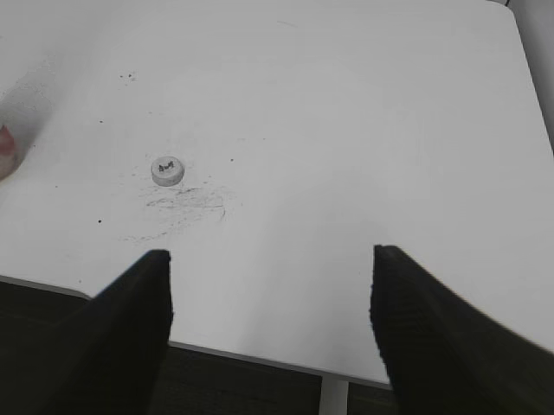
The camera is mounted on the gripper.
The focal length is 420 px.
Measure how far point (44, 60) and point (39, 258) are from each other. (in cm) 27
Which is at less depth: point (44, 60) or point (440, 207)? point (440, 207)
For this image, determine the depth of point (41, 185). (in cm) 41
